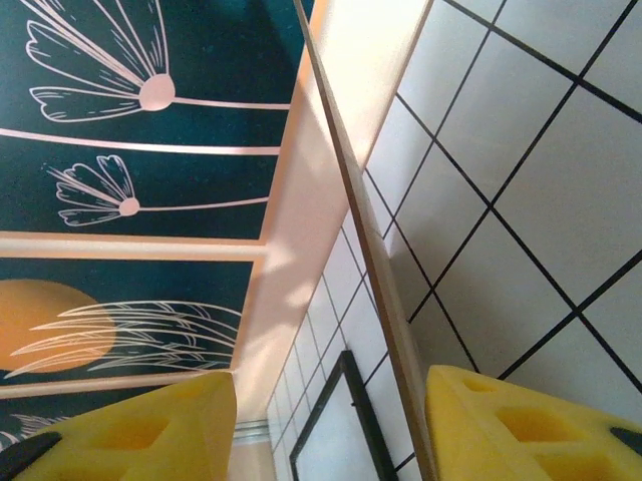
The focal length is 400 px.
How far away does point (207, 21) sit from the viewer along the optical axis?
0.35m

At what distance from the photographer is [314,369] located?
654mm

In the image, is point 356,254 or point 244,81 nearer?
point 244,81

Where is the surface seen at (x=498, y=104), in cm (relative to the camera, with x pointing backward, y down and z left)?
(-29.8, -10.6, -13.4)

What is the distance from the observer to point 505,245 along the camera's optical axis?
0.949ft

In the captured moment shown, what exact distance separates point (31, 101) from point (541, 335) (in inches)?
18.49

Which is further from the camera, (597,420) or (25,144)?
(25,144)

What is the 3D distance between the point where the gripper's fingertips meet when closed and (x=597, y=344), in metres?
0.20

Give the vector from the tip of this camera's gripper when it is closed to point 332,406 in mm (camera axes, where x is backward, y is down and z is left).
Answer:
(-476, 198, -15)

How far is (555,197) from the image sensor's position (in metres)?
0.25

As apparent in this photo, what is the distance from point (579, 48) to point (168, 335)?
64.9cm

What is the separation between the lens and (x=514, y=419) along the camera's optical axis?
0.07 metres

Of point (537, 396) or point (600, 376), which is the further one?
point (600, 376)

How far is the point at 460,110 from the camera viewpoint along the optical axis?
1.107 feet

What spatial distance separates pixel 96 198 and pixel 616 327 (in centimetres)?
49.2

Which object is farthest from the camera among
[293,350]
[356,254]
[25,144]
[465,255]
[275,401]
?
[275,401]

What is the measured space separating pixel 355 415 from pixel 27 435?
69.7cm

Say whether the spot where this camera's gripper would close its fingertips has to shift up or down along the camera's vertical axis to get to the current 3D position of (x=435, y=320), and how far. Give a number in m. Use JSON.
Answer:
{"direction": "down", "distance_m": 0.035}

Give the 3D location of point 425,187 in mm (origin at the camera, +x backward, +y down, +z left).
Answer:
(-382, -55, -101)

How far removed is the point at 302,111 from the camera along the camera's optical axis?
436 millimetres

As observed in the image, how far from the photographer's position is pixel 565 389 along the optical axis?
0.24 metres

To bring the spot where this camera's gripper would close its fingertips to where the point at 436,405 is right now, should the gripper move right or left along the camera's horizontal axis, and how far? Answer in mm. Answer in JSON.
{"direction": "right", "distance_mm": 23}

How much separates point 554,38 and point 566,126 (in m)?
0.06

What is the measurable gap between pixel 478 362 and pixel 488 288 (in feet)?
0.20

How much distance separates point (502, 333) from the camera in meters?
0.29

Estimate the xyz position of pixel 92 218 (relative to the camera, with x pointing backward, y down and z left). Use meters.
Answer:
(-0.469, -0.031, 0.272)

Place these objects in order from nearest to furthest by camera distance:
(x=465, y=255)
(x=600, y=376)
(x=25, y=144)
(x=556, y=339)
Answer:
(x=600, y=376) → (x=556, y=339) → (x=465, y=255) → (x=25, y=144)
